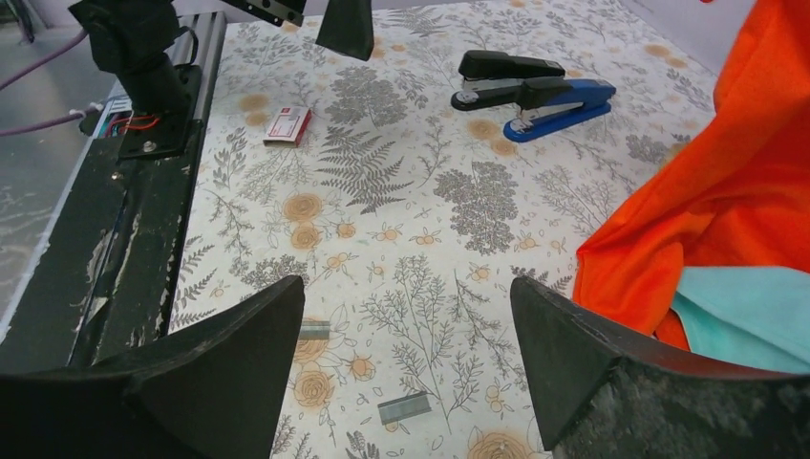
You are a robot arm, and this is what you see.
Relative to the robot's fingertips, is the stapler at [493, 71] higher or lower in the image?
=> Higher.
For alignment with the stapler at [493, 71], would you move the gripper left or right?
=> Right.
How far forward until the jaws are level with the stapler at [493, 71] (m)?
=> 0.395 meters.
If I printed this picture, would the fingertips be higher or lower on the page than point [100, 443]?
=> Higher.
